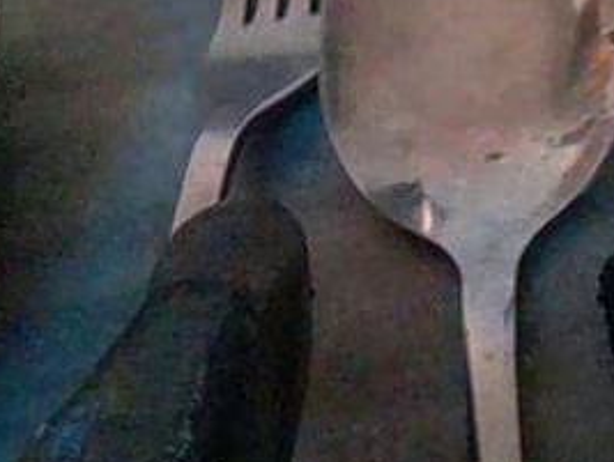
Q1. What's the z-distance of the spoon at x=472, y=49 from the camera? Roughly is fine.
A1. 125 mm

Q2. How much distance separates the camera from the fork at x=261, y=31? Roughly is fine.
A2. 144 mm

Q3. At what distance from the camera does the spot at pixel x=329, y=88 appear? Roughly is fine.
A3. 134 mm

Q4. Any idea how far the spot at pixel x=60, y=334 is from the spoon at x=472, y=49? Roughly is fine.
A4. 68 mm

